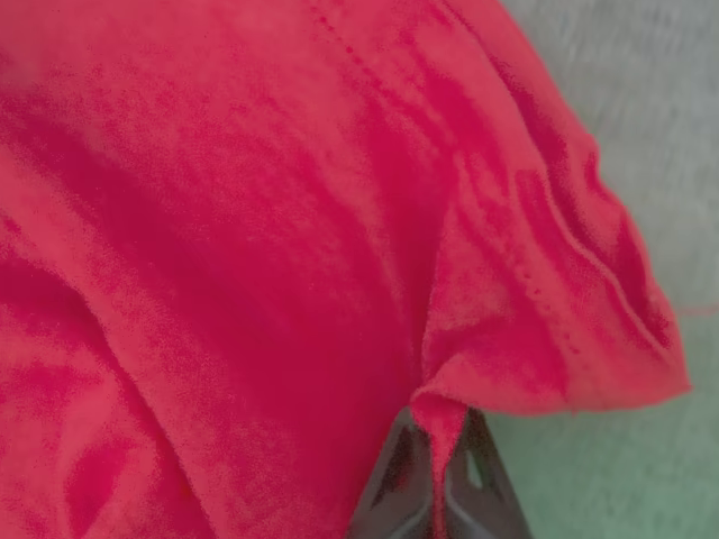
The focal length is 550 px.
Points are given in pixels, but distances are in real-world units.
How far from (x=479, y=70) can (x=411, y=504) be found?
0.08 m

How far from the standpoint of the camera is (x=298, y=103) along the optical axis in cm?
11.3

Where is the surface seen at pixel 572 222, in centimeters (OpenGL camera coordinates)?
(3.9, 0.9, -9.8)

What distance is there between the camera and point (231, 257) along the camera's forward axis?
113 mm

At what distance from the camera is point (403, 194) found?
0.353 feet

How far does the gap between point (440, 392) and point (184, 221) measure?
0.06 m

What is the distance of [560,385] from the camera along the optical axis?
0.10 meters

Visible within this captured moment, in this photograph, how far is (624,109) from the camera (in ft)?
0.37

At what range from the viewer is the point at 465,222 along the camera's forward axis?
102 mm

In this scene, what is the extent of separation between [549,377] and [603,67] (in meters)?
0.07

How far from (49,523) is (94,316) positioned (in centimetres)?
4.5

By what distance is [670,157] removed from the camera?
10.9 cm

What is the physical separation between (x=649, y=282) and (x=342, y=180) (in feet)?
0.20

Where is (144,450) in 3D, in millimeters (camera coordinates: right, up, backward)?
(-43, -36, -113)

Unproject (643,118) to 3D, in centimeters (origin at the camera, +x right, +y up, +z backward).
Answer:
(5.9, 3.1, -11.2)

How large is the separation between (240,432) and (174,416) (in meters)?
0.01

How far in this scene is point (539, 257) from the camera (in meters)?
0.10

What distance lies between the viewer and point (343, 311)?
0.356 feet
